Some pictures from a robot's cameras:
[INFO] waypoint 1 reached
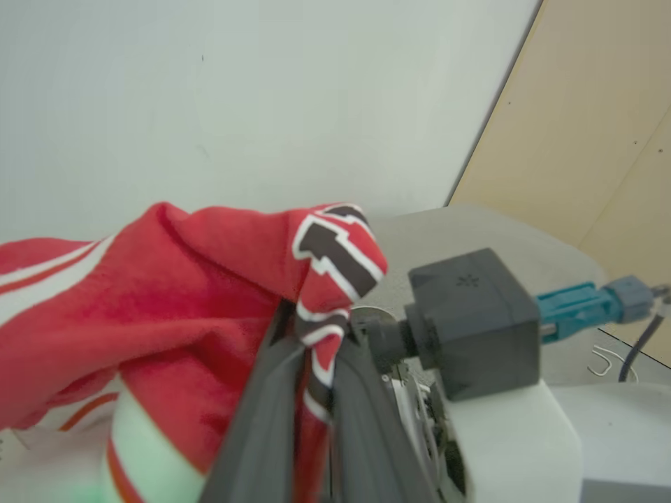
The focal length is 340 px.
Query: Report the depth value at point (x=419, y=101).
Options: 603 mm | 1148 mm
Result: 1148 mm
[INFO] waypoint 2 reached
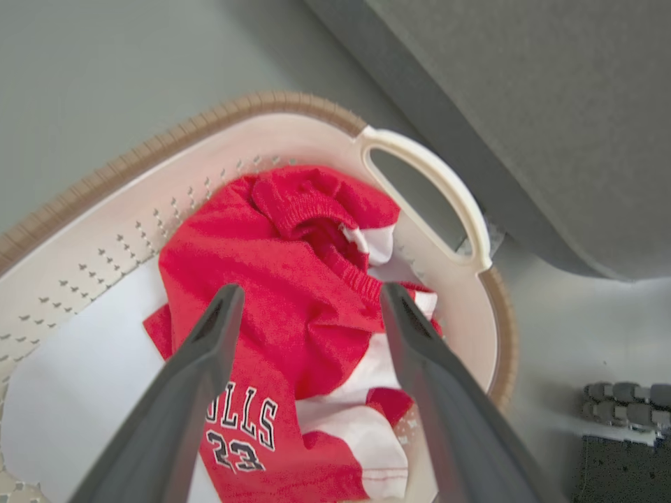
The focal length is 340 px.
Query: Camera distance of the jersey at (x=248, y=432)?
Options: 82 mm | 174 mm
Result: 174 mm
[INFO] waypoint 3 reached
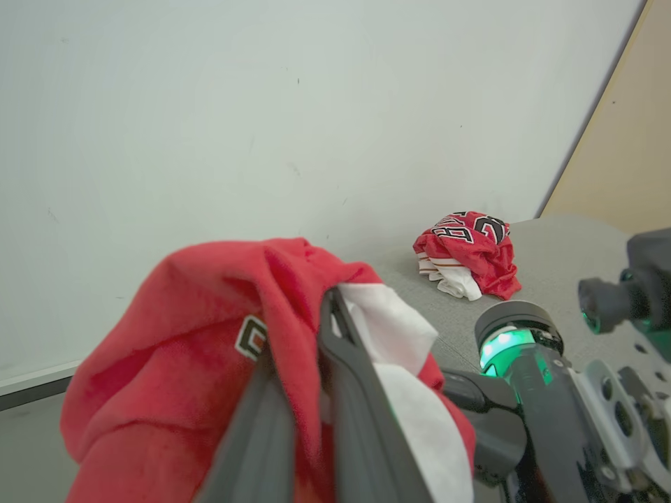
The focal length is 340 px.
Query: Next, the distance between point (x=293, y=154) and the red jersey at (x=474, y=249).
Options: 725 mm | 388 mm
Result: 388 mm
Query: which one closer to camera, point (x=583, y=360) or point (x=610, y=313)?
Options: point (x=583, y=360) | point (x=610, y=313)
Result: point (x=610, y=313)
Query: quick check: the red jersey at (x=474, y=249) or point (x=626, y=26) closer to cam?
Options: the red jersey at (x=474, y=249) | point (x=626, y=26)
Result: the red jersey at (x=474, y=249)
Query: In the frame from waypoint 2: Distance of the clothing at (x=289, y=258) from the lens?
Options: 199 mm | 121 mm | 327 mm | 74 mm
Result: 199 mm
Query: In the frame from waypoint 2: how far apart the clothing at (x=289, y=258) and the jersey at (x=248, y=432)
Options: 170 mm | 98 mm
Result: 98 mm
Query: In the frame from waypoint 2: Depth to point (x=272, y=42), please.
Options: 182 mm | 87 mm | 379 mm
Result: 379 mm
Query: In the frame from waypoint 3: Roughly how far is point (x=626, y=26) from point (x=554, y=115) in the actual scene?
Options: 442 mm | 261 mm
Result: 442 mm
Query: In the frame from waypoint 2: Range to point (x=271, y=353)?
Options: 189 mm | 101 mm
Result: 189 mm
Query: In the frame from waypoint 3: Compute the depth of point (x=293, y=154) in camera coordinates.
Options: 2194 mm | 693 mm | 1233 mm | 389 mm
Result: 693 mm
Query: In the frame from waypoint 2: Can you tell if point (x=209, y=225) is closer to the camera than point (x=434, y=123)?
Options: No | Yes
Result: Yes
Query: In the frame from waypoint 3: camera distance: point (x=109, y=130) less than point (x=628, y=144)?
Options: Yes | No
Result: Yes
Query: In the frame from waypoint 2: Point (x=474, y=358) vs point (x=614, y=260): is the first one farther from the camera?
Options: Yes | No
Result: No
